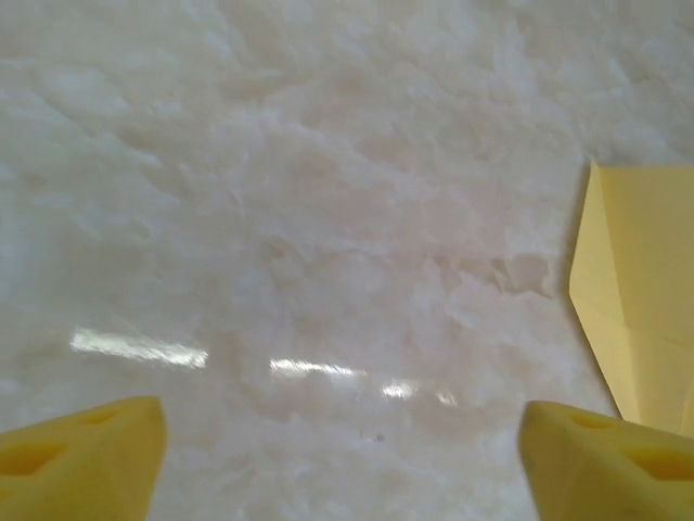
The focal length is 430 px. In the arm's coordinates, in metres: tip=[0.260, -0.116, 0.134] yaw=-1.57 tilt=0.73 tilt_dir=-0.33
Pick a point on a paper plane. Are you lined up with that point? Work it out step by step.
Paper plane: at (640, 293)
Spot straight below the gripper: (271, 389)
Gap right in the picture ≈ 0.221 m
Gap up in the picture ≈ 0.056 m
Picture right, in the arm's axes = (cos(yaw), sin(yaw)) = (cos(-1.57), sin(-1.57)) = (0.001, -1.000)
Picture up, in the arm's axes = (-sin(yaw), cos(yaw)) = (1.000, 0.001)
Move = gap right × picture right + gap up × picture up = 0.221 × (0.001, -1.000) + 0.056 × (1.000, 0.001) = (0.056, -0.221) m
Goal = tip + move = (0.260, -0.116) + (0.056, -0.221) = (0.316, -0.337) m
Length of the move = √(0.056² + (-0.221)²) = 0.228 m
Lined up (within 0.02 m)? 0.228 ≥ 0.02, so no
